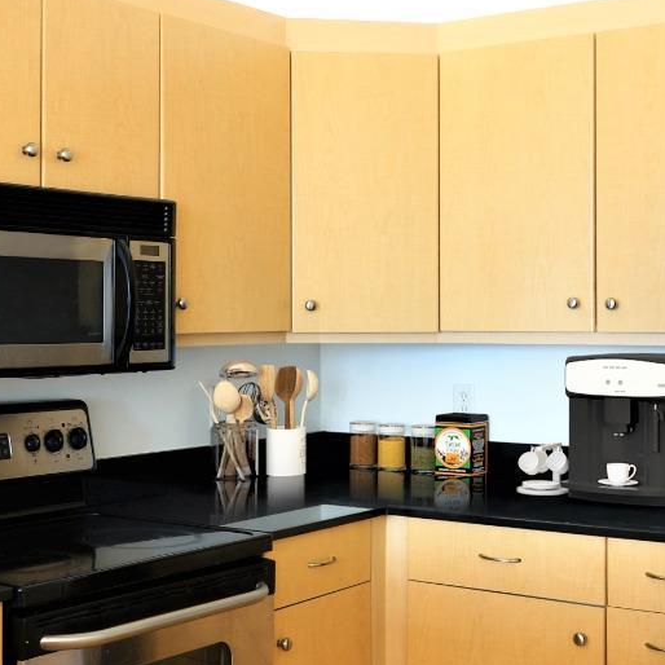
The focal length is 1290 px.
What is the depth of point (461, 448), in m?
3.88
